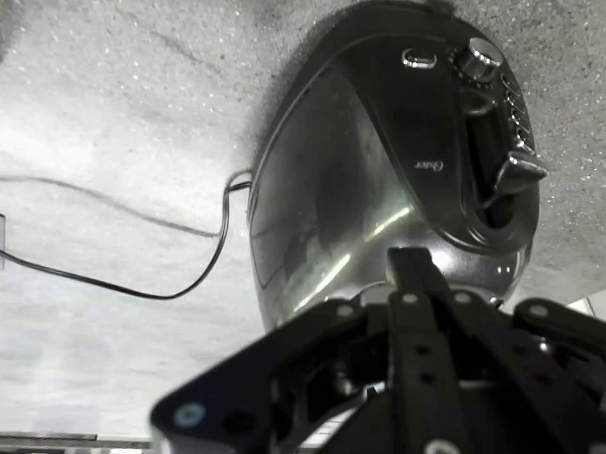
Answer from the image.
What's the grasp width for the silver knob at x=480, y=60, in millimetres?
approx. 23 mm

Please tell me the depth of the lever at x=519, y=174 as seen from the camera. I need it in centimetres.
approx. 25 cm

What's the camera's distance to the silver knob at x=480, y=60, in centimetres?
approx. 27 cm

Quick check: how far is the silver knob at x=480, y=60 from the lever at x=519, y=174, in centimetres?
approx. 7 cm

